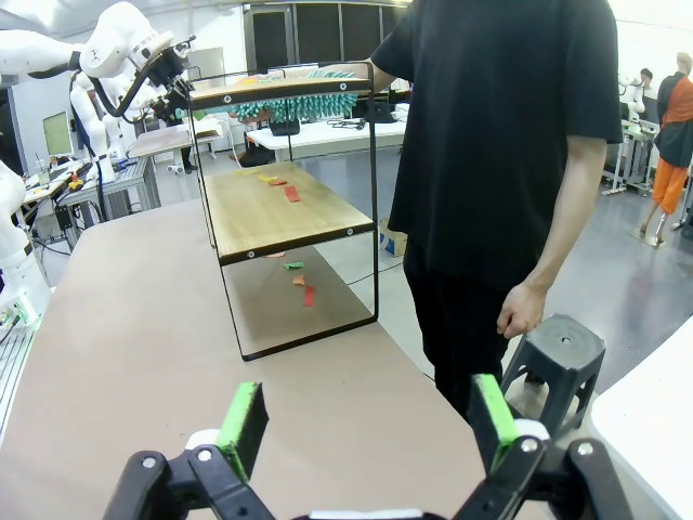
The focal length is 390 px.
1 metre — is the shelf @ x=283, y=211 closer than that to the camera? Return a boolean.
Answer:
true
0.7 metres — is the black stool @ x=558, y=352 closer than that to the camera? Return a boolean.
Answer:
false
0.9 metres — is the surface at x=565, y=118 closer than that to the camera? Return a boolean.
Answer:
true
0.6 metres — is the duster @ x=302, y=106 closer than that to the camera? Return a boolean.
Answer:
true
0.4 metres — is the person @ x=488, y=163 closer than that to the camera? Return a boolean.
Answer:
false
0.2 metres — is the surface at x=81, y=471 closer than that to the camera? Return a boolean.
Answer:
false
